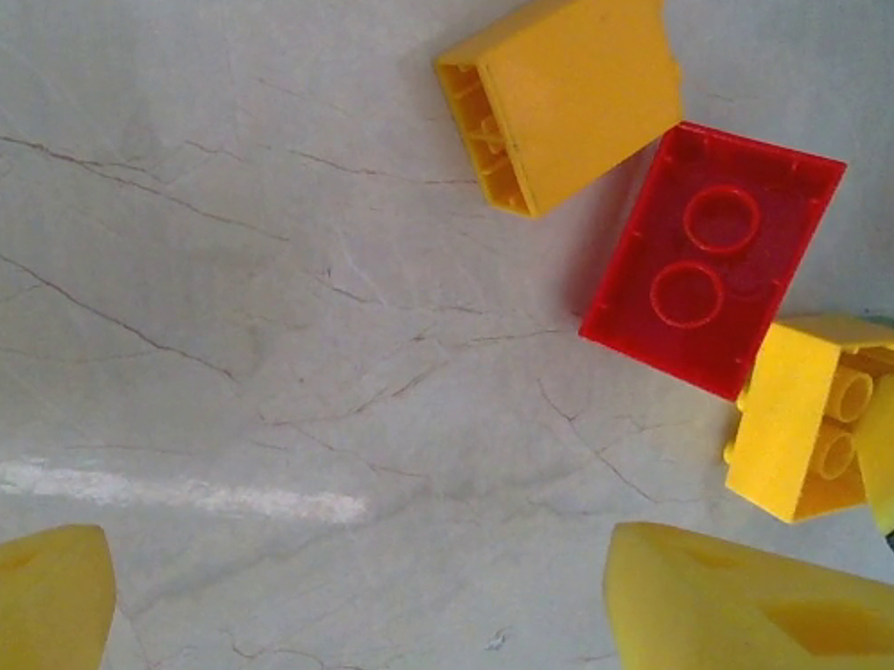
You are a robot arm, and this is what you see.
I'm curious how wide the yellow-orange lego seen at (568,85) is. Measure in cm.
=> about 4.1 centimetres
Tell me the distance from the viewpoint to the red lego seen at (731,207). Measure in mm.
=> about 136 millimetres
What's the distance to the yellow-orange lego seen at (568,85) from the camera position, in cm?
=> about 12.2 centimetres
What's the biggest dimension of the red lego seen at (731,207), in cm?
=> about 4.7 centimetres
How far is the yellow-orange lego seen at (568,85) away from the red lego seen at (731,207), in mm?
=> about 43 millimetres
